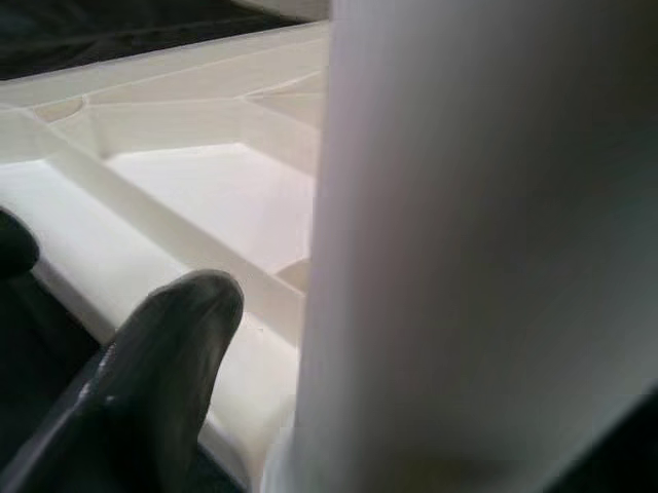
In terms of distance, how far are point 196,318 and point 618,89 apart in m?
0.075

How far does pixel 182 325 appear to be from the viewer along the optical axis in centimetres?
6.8

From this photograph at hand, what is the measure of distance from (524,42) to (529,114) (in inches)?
0.41

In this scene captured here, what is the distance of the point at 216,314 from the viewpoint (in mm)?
78

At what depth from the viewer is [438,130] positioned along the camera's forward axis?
0.212 feet

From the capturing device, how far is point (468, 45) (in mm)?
64

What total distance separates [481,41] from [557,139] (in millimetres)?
19

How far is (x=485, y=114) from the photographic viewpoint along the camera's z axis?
63mm

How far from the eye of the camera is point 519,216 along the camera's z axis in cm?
6.1

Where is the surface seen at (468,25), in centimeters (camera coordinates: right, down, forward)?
(2.2, -3.4, 6.5)

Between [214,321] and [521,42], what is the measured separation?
0.224ft

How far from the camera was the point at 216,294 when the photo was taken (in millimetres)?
82

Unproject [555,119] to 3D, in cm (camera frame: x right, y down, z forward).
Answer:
(3.3, -1.8, 6.1)

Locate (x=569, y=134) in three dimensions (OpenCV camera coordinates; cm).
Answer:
(3.5, -1.6, 6.1)

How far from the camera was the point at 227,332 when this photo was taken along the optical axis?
0.086 metres

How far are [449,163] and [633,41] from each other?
0.033m

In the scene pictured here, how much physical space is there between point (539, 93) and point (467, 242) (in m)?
0.025

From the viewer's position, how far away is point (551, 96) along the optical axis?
0.060 m
